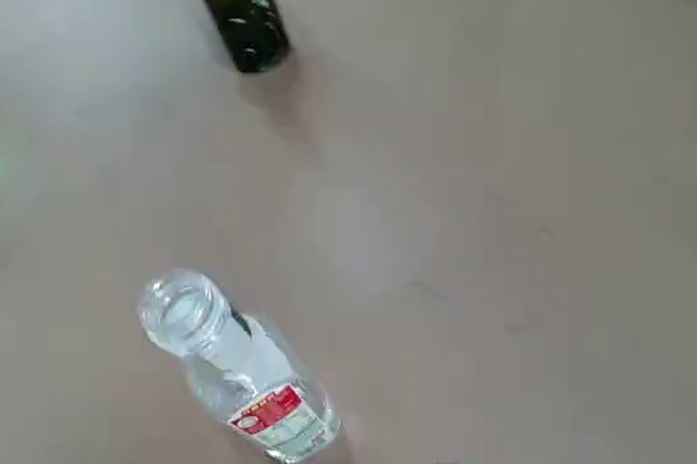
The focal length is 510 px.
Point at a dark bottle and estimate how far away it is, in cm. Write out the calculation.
Location: (240, 1)
Edge pixels: (219, 29), (275, 4)
Size in the image = √((275 − 219)² + (29 − 4)²) = 61 px
True size ≈ 7.9 cm
Distance from the camera = focal length × true size / size in the image = 510 × 7.9 / 61 = 66.0 cm
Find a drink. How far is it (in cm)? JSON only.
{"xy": [248, 377], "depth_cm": 28.5}
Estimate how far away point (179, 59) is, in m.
0.78
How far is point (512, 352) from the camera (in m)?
0.39
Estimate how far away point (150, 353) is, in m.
0.49
